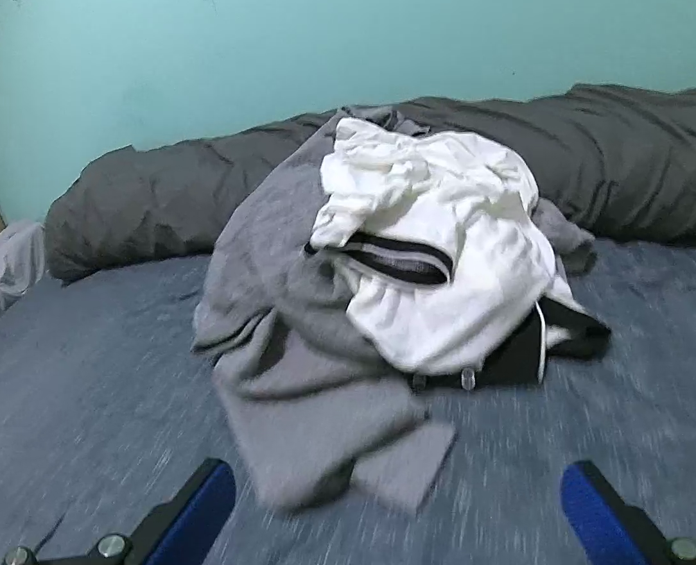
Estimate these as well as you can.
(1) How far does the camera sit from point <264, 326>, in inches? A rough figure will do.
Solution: 15in.
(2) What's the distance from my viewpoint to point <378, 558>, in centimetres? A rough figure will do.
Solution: 21cm.
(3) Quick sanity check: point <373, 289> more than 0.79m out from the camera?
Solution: No.
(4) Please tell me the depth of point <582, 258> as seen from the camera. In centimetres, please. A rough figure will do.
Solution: 45cm.
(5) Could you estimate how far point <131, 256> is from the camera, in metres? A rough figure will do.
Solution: 0.76m.
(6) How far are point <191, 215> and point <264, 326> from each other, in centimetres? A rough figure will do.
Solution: 41cm.
